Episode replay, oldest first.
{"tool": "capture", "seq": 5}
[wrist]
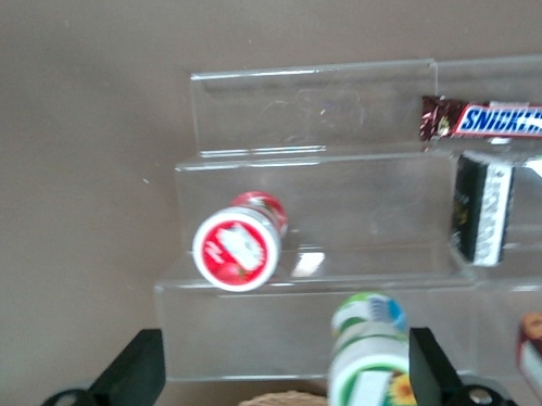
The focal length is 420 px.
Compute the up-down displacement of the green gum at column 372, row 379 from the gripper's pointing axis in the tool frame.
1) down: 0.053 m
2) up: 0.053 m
1
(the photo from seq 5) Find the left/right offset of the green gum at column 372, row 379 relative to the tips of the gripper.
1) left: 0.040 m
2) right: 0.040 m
2
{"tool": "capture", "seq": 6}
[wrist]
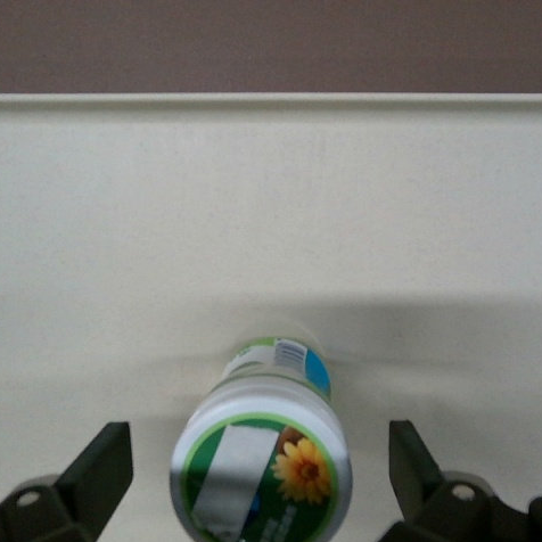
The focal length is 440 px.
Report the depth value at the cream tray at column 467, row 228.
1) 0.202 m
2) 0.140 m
1
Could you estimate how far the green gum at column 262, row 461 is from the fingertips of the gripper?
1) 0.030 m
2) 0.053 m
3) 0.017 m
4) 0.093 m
1
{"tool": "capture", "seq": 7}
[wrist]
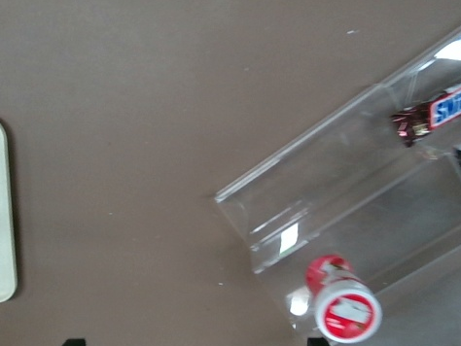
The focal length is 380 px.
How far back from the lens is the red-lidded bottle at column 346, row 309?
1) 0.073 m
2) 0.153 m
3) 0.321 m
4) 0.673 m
3
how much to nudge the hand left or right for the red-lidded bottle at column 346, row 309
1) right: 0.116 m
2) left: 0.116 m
1
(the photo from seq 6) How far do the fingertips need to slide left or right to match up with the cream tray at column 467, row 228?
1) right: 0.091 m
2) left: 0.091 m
1
